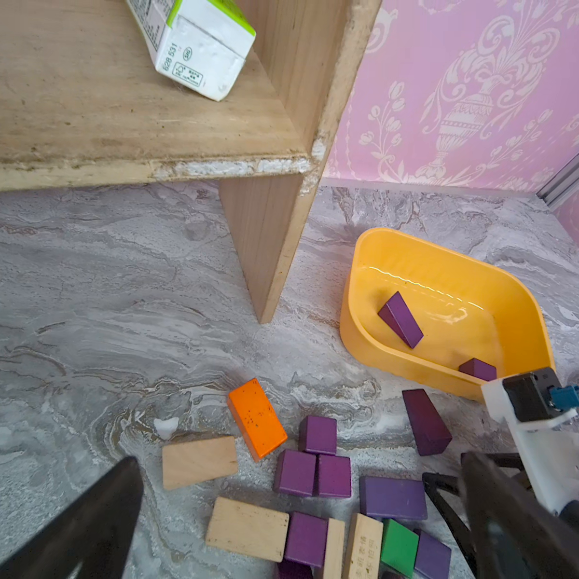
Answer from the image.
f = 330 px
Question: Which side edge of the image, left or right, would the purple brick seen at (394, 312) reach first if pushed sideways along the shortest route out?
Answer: right

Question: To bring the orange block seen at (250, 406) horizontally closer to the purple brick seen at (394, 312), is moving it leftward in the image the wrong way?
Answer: yes

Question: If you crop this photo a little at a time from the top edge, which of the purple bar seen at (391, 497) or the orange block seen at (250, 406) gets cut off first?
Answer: the orange block

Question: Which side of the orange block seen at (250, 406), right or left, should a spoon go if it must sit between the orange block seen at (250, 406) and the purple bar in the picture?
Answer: right

